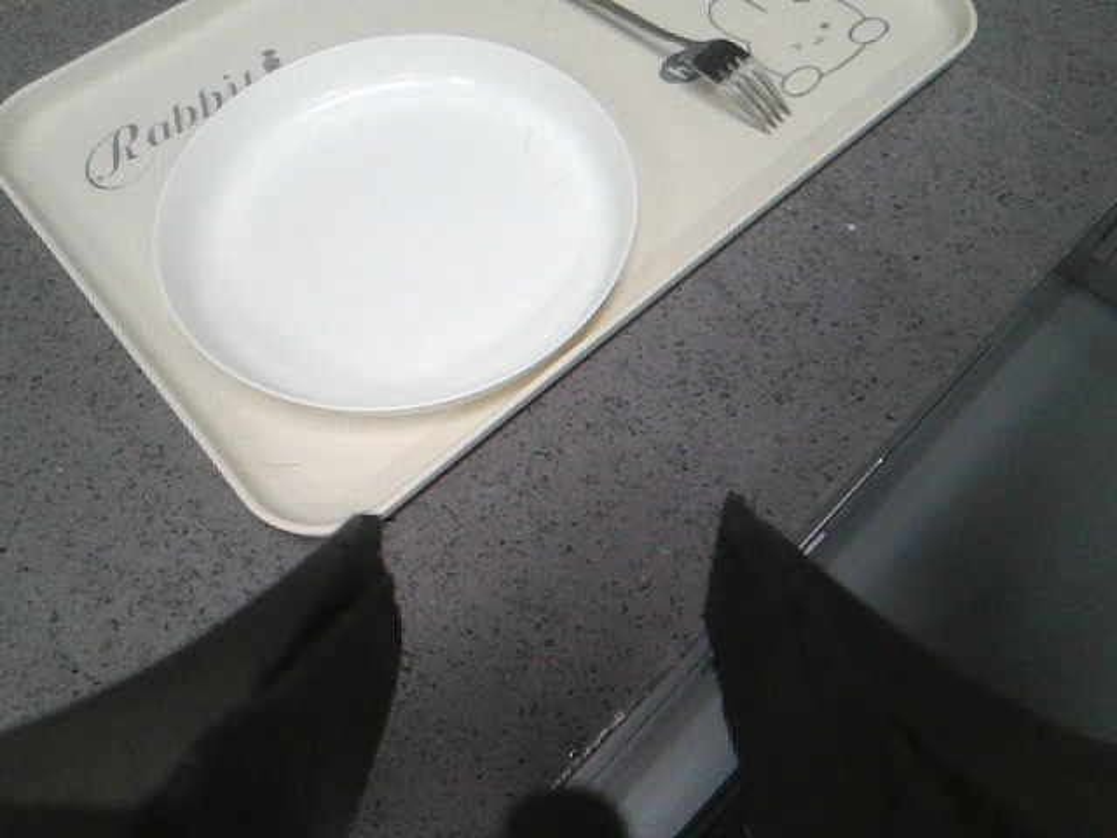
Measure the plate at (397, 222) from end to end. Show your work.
Real size ≈ 18.4 cm
Edges: (156, 223), (634, 223)
Size in the image = 634 − 156 = 478 px
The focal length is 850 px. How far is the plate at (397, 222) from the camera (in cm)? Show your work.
Distance from the camera = focal length × real size / size in the image = 850 × 18.4 / 478 = 32.7 cm
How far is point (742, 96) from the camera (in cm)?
37.9
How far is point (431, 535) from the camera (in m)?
0.286
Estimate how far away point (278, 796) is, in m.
0.078
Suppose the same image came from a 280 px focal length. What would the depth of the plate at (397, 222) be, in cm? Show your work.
Distance from the camera = focal length × real size / size in the image = 280 × 18.4 / 478 = 10.8 cm
